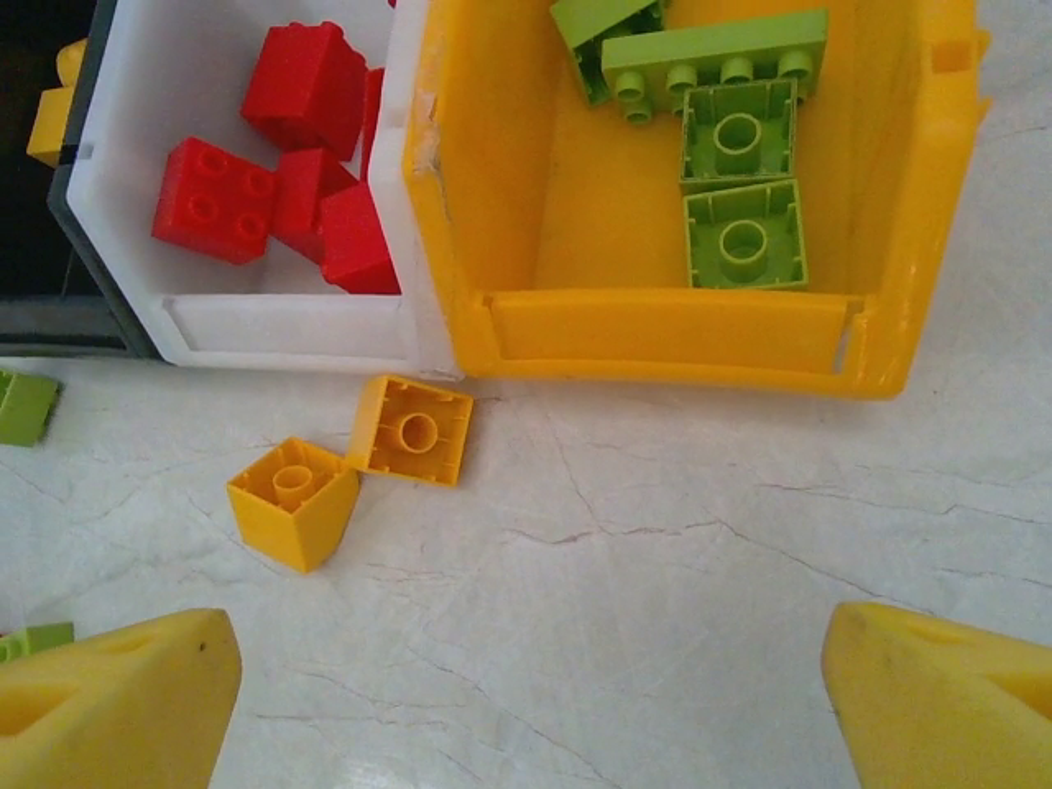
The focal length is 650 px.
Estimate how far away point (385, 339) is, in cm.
20.0
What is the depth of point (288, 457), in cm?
23.7
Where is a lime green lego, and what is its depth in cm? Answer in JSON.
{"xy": [651, 66], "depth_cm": 19.3}
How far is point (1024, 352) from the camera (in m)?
0.175
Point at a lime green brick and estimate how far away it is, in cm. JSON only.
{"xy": [27, 395], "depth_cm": 28.4}
